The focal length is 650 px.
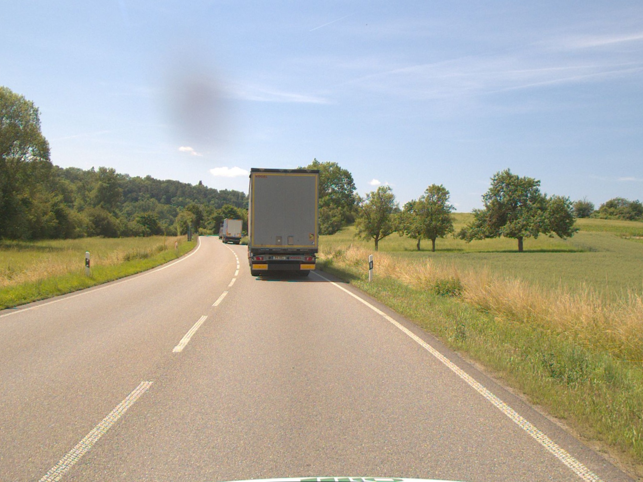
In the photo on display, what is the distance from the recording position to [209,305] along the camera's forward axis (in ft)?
48.7

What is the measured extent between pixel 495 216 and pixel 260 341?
52.8 meters

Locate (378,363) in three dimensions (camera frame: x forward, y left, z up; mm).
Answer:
(8126, -709, -1456)

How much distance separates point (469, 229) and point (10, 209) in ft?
145

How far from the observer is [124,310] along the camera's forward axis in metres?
13.6

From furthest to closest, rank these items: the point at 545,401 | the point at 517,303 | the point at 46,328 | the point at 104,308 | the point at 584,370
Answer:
the point at 104,308
the point at 517,303
the point at 46,328
the point at 584,370
the point at 545,401

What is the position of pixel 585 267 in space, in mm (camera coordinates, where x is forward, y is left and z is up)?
(37137, -15046, -1460)

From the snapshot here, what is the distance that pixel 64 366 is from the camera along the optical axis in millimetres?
7705

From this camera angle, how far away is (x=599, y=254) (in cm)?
4802

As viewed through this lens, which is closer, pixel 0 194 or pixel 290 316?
pixel 290 316

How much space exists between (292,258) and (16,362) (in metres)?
15.8

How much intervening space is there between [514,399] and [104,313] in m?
9.13

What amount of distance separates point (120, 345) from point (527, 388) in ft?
17.8

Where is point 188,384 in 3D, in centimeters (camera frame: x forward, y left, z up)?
(679, 139, -144)

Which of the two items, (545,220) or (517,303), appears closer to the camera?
(517,303)

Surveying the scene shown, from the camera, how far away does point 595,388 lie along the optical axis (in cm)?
637

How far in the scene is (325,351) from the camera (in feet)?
29.3

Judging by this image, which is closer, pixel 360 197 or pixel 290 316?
pixel 290 316

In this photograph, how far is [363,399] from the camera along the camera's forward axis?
20.7 ft

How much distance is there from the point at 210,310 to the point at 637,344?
28.0 feet

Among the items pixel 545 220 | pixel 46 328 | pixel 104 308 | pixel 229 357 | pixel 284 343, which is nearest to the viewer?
pixel 229 357

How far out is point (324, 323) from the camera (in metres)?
12.0

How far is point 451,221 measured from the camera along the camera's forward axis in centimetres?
6968
